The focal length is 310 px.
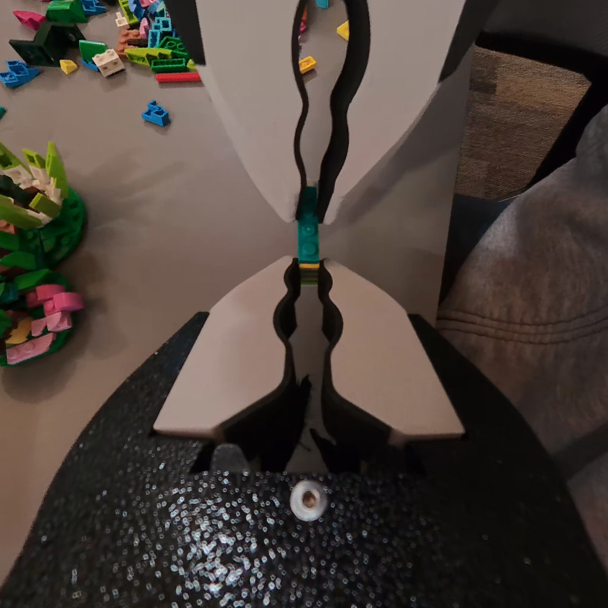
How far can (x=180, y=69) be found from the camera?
21.1 centimetres

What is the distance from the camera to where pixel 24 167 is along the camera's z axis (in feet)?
0.541

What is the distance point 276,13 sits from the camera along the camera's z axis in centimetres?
6.5

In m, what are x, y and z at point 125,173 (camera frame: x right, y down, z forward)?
(-0.115, -0.086, 0.196)

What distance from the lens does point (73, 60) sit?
0.218 meters

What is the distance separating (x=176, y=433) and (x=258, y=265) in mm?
126

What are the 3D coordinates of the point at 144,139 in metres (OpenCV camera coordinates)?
(-0.107, -0.112, 0.202)

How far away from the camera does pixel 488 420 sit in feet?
0.221

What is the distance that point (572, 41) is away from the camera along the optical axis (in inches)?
9.37

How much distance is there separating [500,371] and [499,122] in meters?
1.235

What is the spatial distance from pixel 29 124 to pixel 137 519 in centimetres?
27.3

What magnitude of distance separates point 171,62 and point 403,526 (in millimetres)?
285

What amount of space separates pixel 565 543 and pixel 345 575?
1.40 inches

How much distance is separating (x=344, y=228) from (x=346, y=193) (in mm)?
87

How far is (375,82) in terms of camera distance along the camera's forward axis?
78 millimetres

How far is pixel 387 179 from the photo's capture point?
19.4 cm

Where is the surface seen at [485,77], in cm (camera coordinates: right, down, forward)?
(68.3, -85.7, 109.8)

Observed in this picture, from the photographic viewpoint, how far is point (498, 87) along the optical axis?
108.8 centimetres
